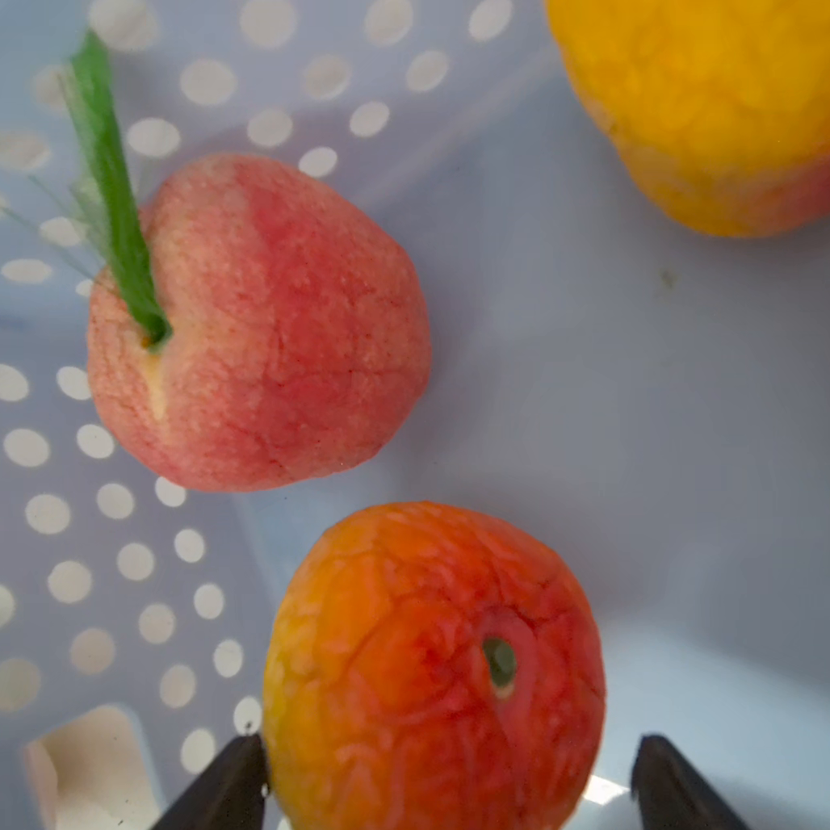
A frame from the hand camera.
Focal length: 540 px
Question: Moving the basket near (685, 401) which way, right or left, would make it less off-centre in the picture?
A: right
B: left
Answer: B

Question: Which side of the yellow fruit near (761, 106) is the midpoint between the rounded orange-red peach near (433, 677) and the yellow fruit near (761, 106), right or left?
A: left
B: right
Answer: A

Question: If the rounded orange-red peach and the yellow fruit near (761, 106) swapped places, would the rounded orange-red peach end up farther right in the picture?
A: no
B: yes
Answer: B

Question: Where, right or left, would the basket near (685, 401) be in a top-bottom flipped copy of the picture?
A: right
B: left
Answer: A

Question: Reading the photo as a north-up map, which of the yellow fruit near (761, 106) or the rounded orange-red peach would you reach first when walking in from its southern edge?
A: the rounded orange-red peach
B: the yellow fruit
Answer: A

